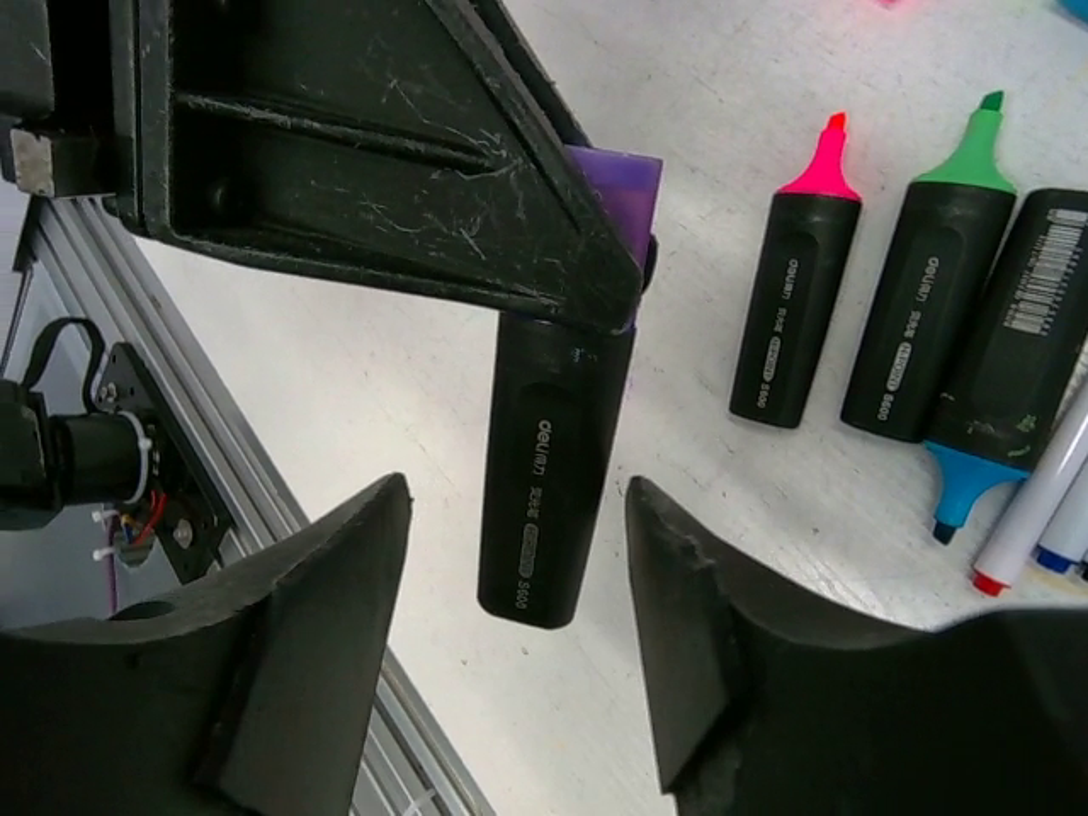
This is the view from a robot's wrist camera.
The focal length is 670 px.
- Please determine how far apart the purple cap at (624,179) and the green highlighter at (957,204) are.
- Roughly 12.3 cm.
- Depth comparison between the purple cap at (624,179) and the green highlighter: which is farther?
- That's the green highlighter.
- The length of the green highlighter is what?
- Probably 10.0 cm.
